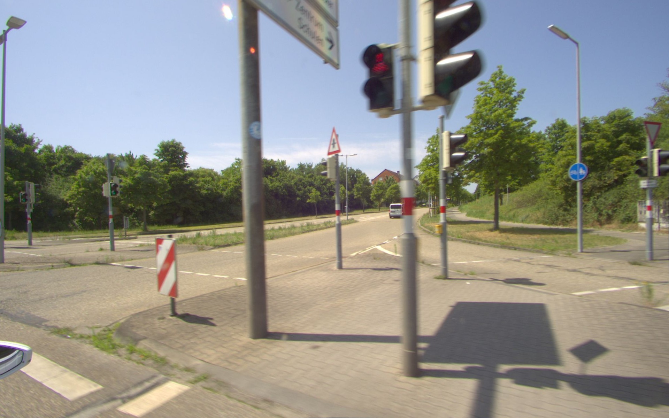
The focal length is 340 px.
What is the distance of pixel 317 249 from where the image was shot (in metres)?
14.5

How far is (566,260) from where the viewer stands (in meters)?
10.8

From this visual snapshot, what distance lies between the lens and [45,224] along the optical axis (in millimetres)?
37591

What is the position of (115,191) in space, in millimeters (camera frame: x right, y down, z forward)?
(-9718, -1021, 15149)

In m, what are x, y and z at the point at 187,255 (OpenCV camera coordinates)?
(-5.41, 1.43, 12.55)

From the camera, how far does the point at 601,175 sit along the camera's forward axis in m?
21.5

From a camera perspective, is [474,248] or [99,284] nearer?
[99,284]

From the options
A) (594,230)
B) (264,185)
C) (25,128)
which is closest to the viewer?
(264,185)

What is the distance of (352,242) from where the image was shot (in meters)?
17.9

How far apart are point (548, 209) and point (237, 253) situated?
860 inches

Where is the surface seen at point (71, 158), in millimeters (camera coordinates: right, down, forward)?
(-34038, -7071, 44296)

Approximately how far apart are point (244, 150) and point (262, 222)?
850 millimetres

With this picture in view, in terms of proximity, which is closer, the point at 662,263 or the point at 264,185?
the point at 264,185

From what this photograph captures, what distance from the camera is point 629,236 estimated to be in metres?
16.5

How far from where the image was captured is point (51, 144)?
49.5m

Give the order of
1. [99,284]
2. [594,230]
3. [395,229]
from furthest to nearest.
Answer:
[395,229] > [594,230] > [99,284]

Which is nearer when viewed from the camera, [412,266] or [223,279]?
[223,279]

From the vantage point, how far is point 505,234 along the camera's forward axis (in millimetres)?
18229

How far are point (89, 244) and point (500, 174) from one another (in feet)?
76.1

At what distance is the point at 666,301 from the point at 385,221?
33.5m

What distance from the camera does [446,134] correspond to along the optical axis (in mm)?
7360

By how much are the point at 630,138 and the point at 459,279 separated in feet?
72.5

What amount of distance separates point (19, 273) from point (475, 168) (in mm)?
20852
